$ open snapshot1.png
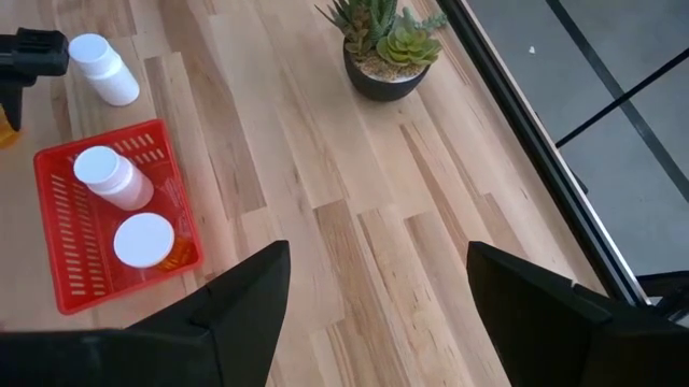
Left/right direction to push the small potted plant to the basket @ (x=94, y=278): left.
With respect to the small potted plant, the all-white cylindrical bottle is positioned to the left in the frame.
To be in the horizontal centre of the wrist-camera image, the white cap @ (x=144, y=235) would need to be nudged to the right.
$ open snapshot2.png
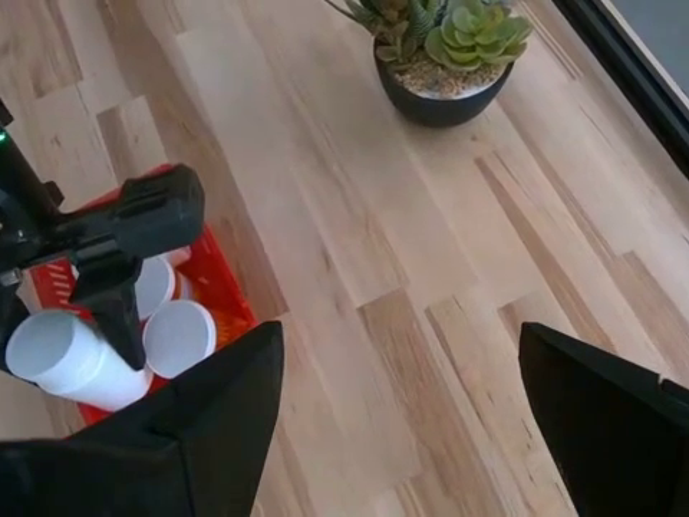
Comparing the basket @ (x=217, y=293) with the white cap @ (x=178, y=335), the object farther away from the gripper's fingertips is the basket.
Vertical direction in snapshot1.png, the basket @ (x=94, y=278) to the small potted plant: up.
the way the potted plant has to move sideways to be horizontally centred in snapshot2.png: left.
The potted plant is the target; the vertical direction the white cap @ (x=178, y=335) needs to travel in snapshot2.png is up.
